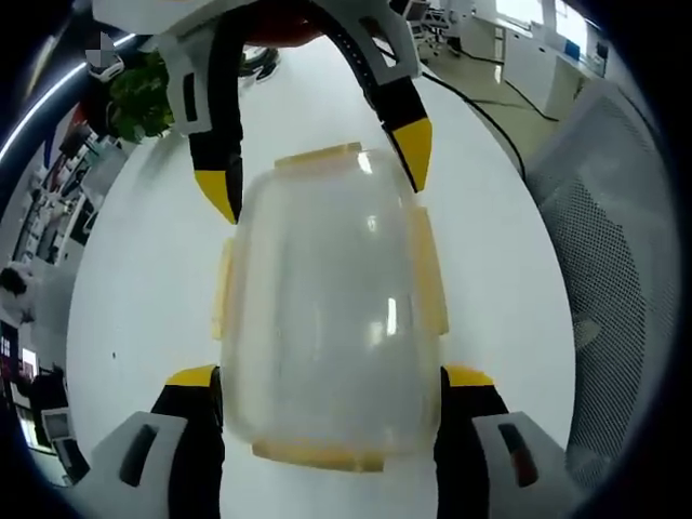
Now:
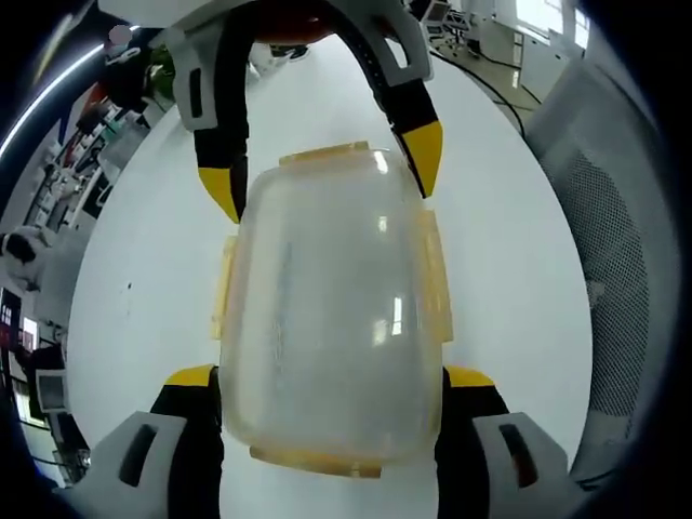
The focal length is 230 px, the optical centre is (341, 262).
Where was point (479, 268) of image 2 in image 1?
hidden
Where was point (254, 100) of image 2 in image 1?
hidden
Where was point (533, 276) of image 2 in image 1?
[511, 378]
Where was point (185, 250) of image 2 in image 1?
[157, 328]
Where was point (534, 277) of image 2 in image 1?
[512, 379]
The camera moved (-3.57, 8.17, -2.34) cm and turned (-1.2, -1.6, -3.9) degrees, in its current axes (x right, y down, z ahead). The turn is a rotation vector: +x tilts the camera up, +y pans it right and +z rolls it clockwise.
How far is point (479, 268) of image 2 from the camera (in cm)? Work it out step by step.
Same point in image 1: hidden, so can't triangulate
Depth by eye ~ 15.7 cm
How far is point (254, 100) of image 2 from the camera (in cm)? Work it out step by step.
Same point in image 1: hidden, so can't triangulate
Depth by eye ~ 39.7 cm
